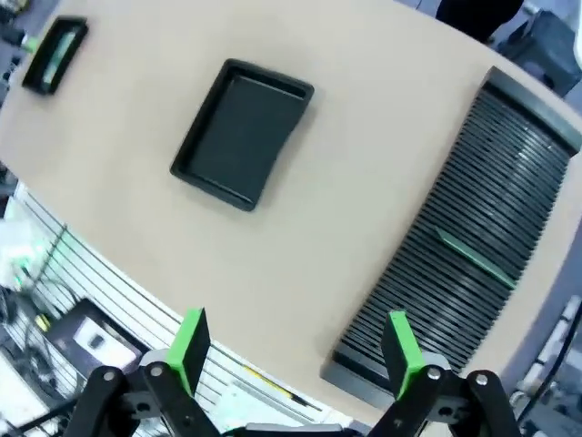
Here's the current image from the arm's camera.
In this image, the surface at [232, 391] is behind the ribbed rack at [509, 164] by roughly 21.1 cm.
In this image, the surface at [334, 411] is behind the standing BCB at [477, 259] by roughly 18.3 cm.
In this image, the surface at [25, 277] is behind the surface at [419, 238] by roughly 24.6 cm.
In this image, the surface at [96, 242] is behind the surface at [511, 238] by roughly 11.6 cm.
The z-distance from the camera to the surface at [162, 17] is 47.7 cm.
